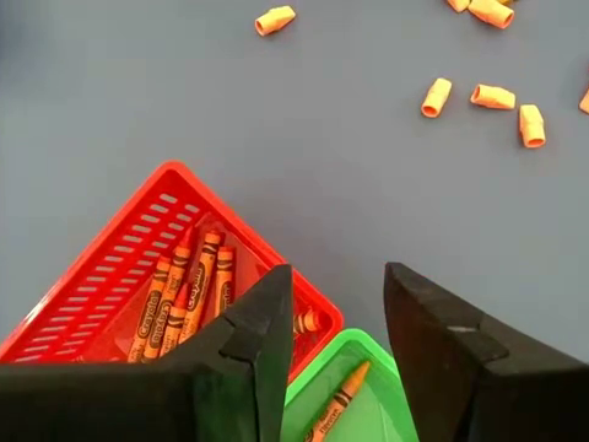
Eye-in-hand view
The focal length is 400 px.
From the point at (118, 111), how far is the point at (378, 421) (cm)? Format: JSON
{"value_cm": 24.5}
In this image, which is closer: the point at (21, 210) or the point at (443, 182)? Format: JSON
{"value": "point at (443, 182)"}
Tell me the distance between the point at (458, 247) and the point at (146, 262). Measure in cm. Format: JSON
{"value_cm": 17.7}
What's the distance from my viewpoint to the point at (118, 111) (cm)? Format: JSON
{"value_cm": 25.9}
Less than 8.9 centimetres between the lens and the point at (378, 421)? Format: JSON
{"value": false}
From the camera, how far is the point at (257, 265) (cm)? Format: JSON
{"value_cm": 23.4}
